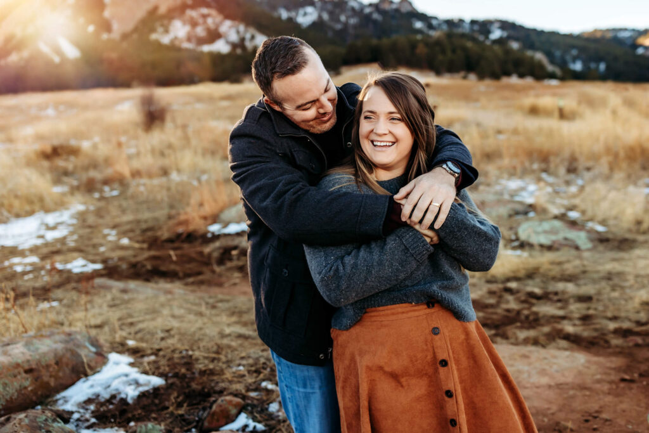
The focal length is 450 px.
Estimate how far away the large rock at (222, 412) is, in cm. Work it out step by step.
Edges: (232, 396), (208, 432)
Actual size ≈ 26.5 cm
Apparent size = sqrt((232 - 208)^2 + (432 - 396)^2) = 43 px
Depth = focal length * actual size / apparent size = 450 * 26.5 / 43 = 277.3 cm
